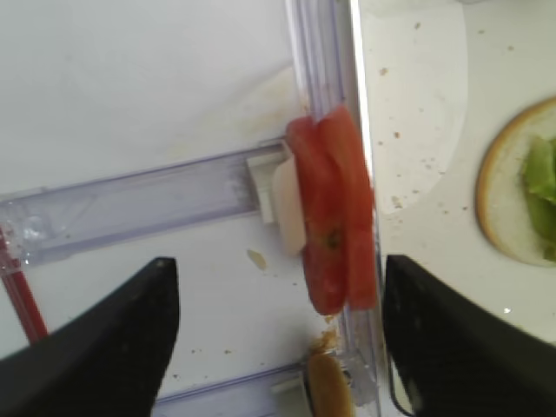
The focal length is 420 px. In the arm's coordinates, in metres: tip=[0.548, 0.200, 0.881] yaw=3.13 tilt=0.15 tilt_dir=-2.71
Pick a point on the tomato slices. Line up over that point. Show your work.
Tomato slices: pixel (334, 209)
Spot straight below the gripper: (260, 211)
Gap right in the image ≈ 0.028 m
Gap up in the image ≈ 0.004 m
Image right, in the arm's axes = (cos(yaw), sin(yaw)) = (cos(3.13), sin(3.13)) = (-1.000, 0.012)
Image up, in the arm's axes = (-sin(yaw), cos(yaw)) = (-0.012, -1.000)
Move = gap right × image right + gap up × image up = 0.028 × (-1.000, 0.012) + 0.004 × (-0.012, -1.000) = (-0.028, -0.004) m
Target = tip + move = (0.548, 0.200) + (-0.028, -0.004) = (0.520, 0.196) m
Distance to move = √((-0.028)² + (-0.004)²) = 0.028 m
Lined up before the move (within 0.02 m)? 0.028 ≥ 0.02, so no
